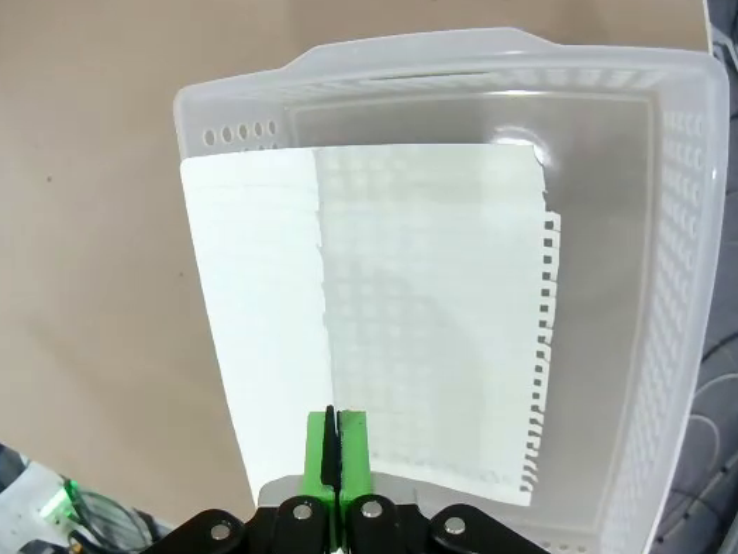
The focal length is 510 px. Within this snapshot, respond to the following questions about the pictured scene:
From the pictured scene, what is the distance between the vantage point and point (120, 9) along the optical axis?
0.28 m

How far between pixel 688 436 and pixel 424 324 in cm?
114.1

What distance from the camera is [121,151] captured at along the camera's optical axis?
1.058 ft

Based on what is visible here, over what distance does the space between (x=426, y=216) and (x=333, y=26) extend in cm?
11.0

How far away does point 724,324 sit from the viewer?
94.8 cm

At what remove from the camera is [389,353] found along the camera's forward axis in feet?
0.95

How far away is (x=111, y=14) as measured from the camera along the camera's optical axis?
0.946ft

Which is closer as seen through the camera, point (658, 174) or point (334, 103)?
point (658, 174)

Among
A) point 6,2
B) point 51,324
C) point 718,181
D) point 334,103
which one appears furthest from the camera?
point 51,324

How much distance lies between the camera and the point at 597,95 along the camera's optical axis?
0.21 meters

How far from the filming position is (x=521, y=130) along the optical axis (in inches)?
8.86

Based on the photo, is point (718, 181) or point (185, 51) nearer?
point (718, 181)

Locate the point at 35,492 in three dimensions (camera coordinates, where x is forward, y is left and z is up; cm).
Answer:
(80.2, 66.2, -42.2)

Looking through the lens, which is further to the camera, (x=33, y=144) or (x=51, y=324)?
(x=51, y=324)

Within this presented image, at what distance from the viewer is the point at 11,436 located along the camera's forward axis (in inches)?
23.04

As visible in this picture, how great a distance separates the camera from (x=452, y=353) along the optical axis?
27.6cm

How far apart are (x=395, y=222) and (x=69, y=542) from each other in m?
1.02

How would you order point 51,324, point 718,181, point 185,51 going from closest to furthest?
point 718,181 < point 185,51 < point 51,324

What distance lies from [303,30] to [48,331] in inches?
15.16

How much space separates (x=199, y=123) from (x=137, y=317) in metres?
0.22

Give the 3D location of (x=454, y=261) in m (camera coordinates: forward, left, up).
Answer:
(0.258, -0.043, 0.008)

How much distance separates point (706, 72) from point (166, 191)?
30.6cm

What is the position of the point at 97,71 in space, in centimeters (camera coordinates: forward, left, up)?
(30.8, 19.0, 14.9)
